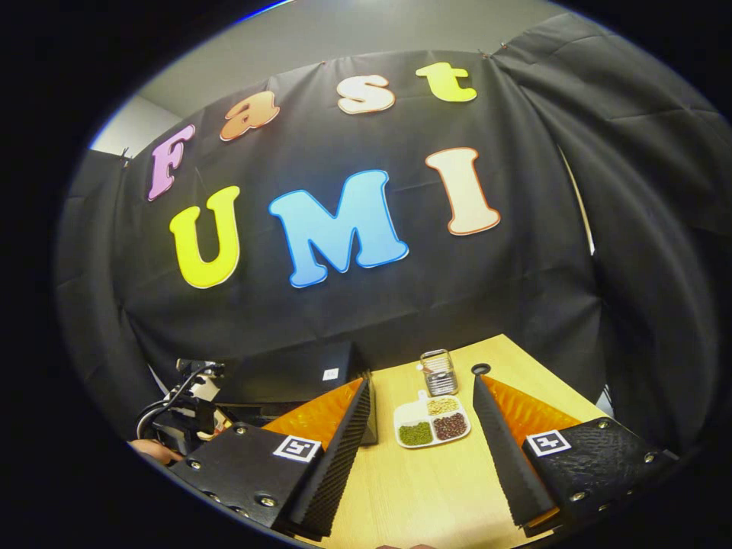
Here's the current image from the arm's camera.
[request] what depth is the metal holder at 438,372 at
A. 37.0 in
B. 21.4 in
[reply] B
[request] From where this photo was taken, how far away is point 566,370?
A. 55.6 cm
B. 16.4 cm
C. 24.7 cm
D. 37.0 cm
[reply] A
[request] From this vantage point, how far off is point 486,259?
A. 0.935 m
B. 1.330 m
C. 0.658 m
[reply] C
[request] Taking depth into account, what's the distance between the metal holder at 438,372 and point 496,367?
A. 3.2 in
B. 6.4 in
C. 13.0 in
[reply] B
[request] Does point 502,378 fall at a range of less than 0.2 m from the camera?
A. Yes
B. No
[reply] B
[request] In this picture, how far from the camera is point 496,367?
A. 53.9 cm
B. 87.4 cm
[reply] A
